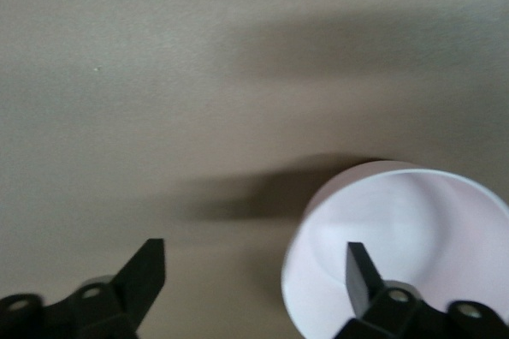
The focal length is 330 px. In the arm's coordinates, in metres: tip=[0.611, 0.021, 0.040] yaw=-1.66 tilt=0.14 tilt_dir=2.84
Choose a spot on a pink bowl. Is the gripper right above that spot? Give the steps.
Pink bowl: at (427, 228)
Spot straight below the gripper: (261, 224)
Error right in the picture ~ 0.101 m
Error up in the picture ~ -0.002 m
Picture right, in the arm's axes = (cos(yaw), sin(yaw)) = (cos(-1.66), sin(-1.66)) = (-0.089, -0.996)
Picture up, in the arm's axes = (-sin(yaw), cos(yaw)) = (0.996, -0.089)
Move = error right * picture right + error up * picture up = 0.101 * (-0.089, -0.996) + (-0.002) * (0.996, -0.089) = (-0.011, -0.100) m
Target = tip + move = (0.611, 0.021) + (-0.011, -0.100) = (0.600, -0.079) m
Length of the move = sqrt((-0.011)**2 + (-0.100)**2) = 0.101 m
Lined up (within 0.02 m)? 0.101 >= 0.02, so no
